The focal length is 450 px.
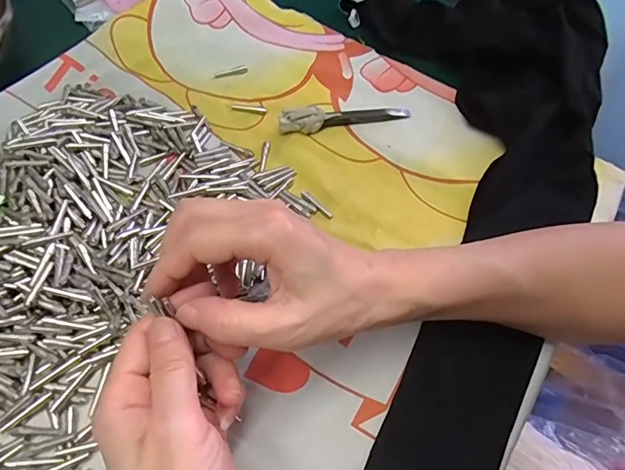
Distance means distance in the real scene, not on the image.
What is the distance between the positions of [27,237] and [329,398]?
0.210 meters

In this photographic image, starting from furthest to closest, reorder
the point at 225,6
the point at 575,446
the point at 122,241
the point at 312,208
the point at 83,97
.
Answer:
1. the point at 575,446
2. the point at 225,6
3. the point at 83,97
4. the point at 312,208
5. the point at 122,241

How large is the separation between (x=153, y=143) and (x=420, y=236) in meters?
0.211

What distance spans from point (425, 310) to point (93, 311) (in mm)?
195

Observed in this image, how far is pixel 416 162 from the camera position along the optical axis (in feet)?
1.139

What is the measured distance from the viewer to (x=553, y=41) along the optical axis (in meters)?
0.361

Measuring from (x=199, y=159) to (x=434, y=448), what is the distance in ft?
0.807

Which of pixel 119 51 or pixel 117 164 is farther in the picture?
pixel 119 51

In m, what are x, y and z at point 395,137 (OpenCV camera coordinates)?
(0.066, -0.078, 0.359)

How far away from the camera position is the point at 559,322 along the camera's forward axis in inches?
10.00

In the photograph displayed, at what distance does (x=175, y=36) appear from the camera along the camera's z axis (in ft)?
1.304

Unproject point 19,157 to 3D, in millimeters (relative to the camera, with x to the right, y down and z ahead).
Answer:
(-205, -54, 315)

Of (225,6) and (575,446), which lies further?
(575,446)

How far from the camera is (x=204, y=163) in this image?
1.084 feet

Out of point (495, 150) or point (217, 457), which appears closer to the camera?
point (217, 457)

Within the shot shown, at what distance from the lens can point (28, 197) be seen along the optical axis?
0.297 meters

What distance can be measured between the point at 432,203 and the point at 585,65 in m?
0.185

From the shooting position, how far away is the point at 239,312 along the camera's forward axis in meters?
0.199

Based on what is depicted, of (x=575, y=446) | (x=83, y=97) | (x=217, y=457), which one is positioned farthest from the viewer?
(x=575, y=446)

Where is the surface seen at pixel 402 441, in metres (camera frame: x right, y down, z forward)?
(0.050, 0.114, 0.249)

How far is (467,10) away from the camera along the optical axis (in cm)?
40.5

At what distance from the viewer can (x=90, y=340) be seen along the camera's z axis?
26.4 centimetres

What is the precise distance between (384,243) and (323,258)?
110 mm
